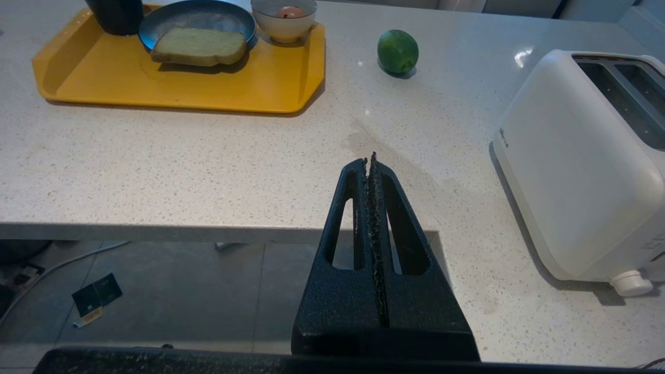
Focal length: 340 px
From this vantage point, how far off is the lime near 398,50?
21.8 inches
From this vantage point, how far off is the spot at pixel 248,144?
18.0 inches
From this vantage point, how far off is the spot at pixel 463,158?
18.7 inches
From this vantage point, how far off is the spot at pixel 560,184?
13.3 inches
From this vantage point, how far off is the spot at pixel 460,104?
21.8 inches
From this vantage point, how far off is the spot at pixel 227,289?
47.2 inches
